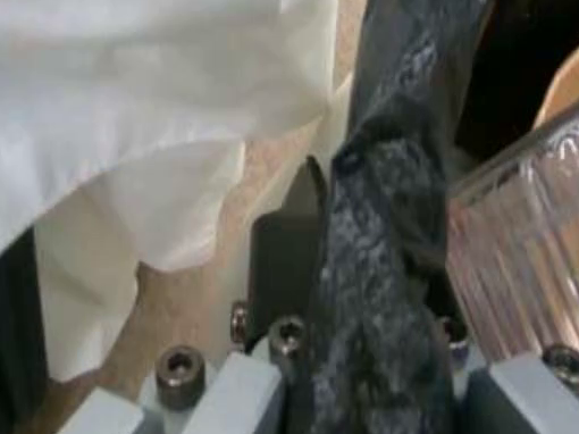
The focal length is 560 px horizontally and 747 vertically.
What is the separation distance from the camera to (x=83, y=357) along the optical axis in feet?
1.264

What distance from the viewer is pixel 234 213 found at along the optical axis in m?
0.499

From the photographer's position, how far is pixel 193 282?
48.0 centimetres

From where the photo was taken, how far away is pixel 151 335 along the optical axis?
0.455 m

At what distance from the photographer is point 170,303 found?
470mm
